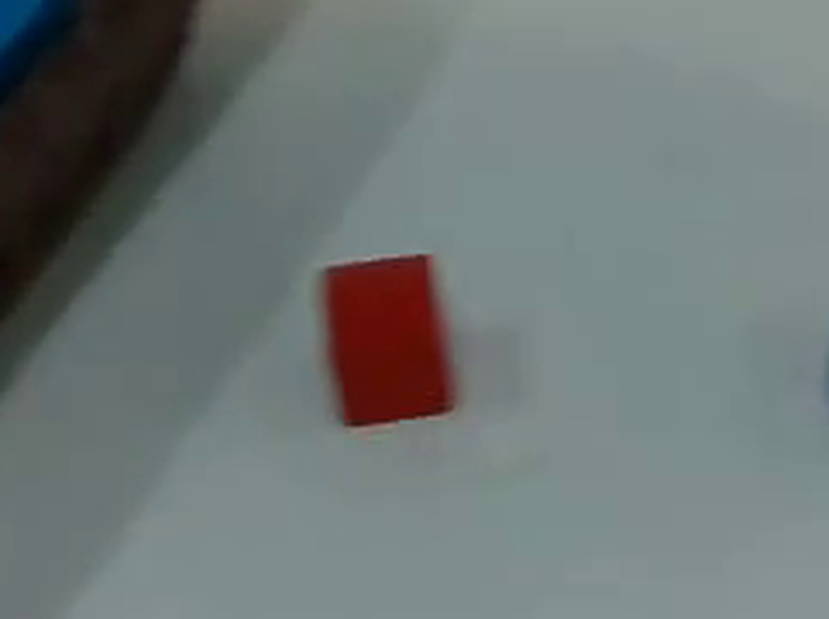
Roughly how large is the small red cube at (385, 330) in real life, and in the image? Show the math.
Real size ≈ 4.1 cm
Edges: (376, 258), (397, 422)
Apparent size = √((397 - 376)² + (422 - 258)²) = 165 px
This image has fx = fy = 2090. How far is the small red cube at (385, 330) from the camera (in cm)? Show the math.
Distance = focal length · real size / apparent size = 2090 · 4.1 / 165 = 51.9 cm
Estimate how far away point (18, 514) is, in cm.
51.3
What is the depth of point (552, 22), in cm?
62.4
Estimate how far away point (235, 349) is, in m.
0.55
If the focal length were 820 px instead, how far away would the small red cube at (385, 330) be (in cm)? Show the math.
Distance = focal length · real size / apparent size = 820 · 4.1 / 165 = 20.4 cm
